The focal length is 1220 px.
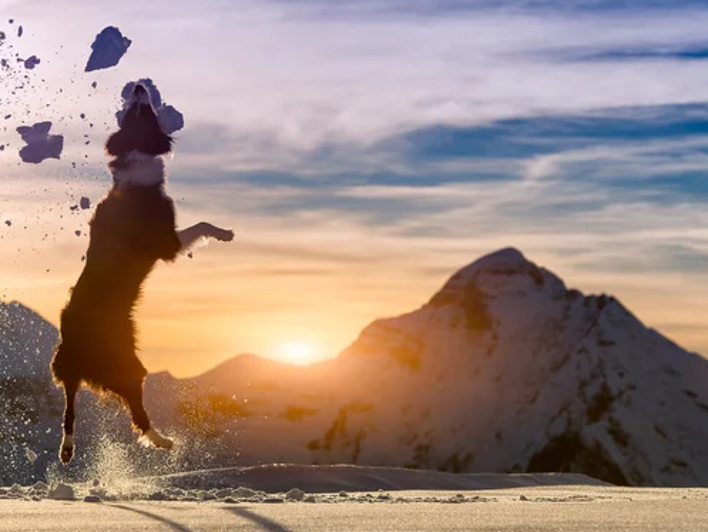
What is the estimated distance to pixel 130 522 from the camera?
7219mm

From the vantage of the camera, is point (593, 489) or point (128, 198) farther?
point (593, 489)

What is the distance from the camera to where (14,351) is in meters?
13.3

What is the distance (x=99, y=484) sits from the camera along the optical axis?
36.6 feet

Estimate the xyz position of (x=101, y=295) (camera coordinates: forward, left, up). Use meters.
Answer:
(7.75, 1.60, -0.19)

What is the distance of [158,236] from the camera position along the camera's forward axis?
25.5 ft

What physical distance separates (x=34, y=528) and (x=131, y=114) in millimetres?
2599

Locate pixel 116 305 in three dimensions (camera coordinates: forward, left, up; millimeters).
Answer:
(7766, 1512, -253)

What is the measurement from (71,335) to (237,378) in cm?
1636

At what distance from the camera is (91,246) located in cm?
776

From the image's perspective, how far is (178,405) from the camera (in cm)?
1209

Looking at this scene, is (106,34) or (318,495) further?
(318,495)

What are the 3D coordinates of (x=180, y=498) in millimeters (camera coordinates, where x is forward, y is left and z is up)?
(10221, 1454, -1943)

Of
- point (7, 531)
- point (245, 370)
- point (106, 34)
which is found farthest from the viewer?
point (245, 370)

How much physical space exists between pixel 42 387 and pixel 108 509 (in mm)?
13509

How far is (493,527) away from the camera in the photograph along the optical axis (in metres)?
7.14

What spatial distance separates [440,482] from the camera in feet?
48.5

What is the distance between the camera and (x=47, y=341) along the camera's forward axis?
10.5m

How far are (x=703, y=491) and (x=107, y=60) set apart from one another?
881 centimetres

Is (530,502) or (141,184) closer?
(141,184)

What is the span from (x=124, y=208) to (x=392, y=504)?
325 cm

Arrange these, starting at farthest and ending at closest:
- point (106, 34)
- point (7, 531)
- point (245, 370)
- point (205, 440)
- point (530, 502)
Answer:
point (245, 370), point (205, 440), point (530, 502), point (106, 34), point (7, 531)

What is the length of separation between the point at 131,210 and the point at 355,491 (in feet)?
20.4
